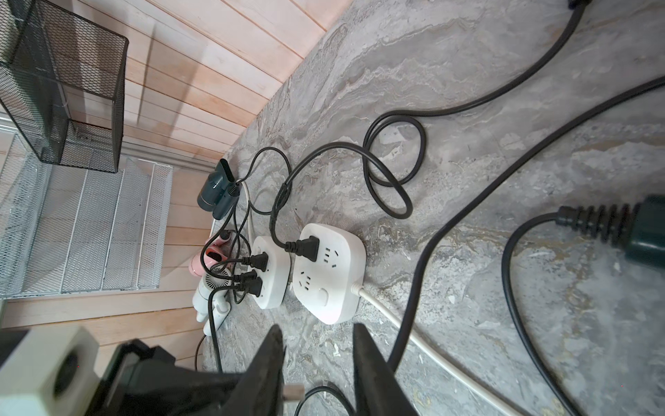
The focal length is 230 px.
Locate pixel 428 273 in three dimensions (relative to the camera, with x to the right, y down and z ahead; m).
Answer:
(0.099, 0.058, 0.209)

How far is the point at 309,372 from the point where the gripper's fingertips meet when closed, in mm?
277

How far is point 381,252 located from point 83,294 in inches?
31.79

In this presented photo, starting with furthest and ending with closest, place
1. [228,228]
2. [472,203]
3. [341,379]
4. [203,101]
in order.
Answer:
[228,228] > [203,101] > [341,379] > [472,203]

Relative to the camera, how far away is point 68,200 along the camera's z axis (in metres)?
0.58

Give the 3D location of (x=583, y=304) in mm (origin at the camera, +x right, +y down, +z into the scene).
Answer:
(158, 55, 138)

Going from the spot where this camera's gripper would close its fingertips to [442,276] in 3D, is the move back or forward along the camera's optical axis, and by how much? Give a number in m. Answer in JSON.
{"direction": "forward", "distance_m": 0.105}

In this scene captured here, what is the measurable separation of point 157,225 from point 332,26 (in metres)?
0.66

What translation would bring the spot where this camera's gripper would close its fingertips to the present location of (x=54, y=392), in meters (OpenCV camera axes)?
(-0.121, 0.029, 0.010)

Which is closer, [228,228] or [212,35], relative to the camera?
[212,35]

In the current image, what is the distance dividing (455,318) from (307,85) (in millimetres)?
381

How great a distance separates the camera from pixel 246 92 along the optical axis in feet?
1.82

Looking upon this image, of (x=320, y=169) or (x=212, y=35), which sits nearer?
(x=320, y=169)

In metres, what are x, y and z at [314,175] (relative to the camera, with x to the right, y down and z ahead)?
(-0.007, -0.042, 0.364)

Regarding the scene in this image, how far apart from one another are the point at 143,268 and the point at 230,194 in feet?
1.07

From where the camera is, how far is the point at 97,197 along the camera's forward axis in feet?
1.99

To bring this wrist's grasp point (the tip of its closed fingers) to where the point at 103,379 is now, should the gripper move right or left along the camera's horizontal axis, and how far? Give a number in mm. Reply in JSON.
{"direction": "left", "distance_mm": 147}

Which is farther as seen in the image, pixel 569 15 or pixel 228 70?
pixel 228 70

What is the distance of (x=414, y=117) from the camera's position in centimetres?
23.9

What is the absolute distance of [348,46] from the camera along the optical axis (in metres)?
0.34

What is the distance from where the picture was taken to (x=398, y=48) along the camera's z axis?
26.4cm

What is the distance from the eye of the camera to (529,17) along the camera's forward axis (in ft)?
0.57

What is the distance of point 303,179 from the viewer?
1.275 feet

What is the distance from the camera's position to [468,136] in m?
0.20

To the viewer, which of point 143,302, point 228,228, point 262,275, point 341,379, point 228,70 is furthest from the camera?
point 143,302

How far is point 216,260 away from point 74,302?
0.40 metres

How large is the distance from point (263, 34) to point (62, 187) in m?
0.61
